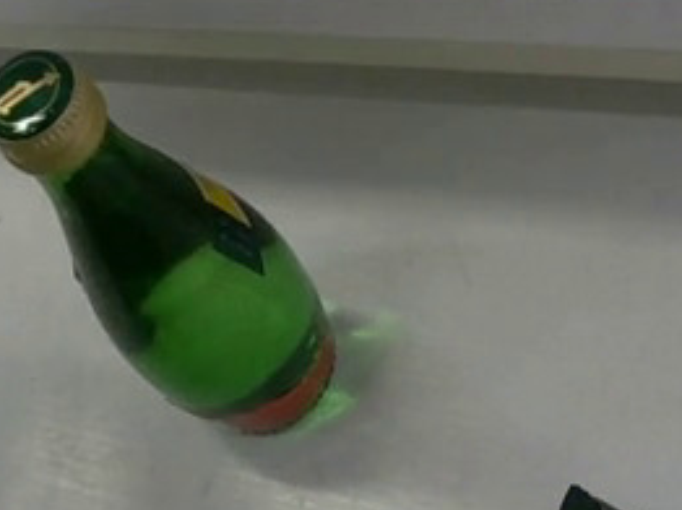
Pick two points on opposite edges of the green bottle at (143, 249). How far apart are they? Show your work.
Actual size ≈ 4.9 cm
Edge pixels: (92, 301), (212, 182)
Size in the image = √((212 - 92)² + (301 - 182)²) = 169 px
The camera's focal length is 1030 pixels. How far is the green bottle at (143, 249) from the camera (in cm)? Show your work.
Depth = focal length · actual size / size in the image = 1030 · 4.9 / 169 = 29.9 cm
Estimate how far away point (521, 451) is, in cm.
37.0
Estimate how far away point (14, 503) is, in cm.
42.1
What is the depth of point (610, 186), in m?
0.394
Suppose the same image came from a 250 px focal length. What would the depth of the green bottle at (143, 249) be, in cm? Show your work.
Depth = focal length · actual size / size in the image = 250 · 4.9 / 169 = 7.2 cm
